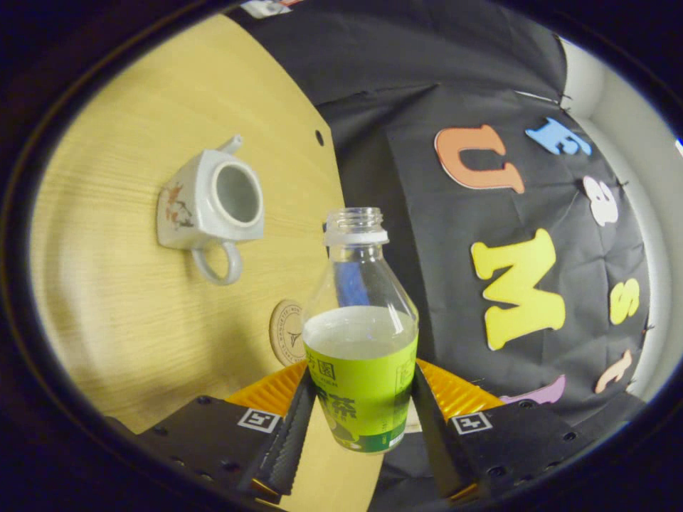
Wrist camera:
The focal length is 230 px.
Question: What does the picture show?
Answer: A gripper holds an open plastic bottle with a green label near a wooden table with a white teapot and a round coaster, beside black fabric decorated with colourful letters.

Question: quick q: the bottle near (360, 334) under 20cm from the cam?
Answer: yes

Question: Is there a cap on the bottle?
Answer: No, the bottle's mouth is open.

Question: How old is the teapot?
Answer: Can't tell from the photo.

